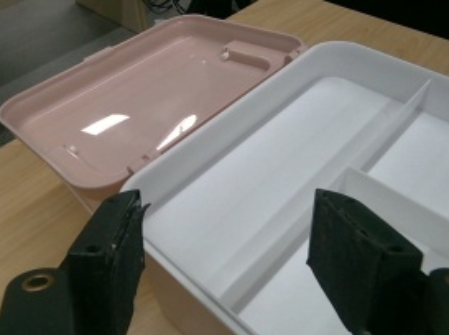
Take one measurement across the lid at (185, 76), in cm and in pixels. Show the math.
True span ≈ 21.8 cm
Endpoints: (39, 154), (272, 31)
Apparent span = √((272 − 39)² + (154 − 31)²) = 263 px
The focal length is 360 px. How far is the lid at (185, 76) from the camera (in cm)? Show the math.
Depth = focal length × true span / apparent span = 360 × 21.8 / 263 = 29.8 cm
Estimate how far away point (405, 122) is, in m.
0.238
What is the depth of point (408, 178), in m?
0.210
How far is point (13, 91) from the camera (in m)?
1.439
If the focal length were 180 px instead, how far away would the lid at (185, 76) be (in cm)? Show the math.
Depth = focal length × true span / apparent span = 180 × 21.8 / 263 = 14.9 cm
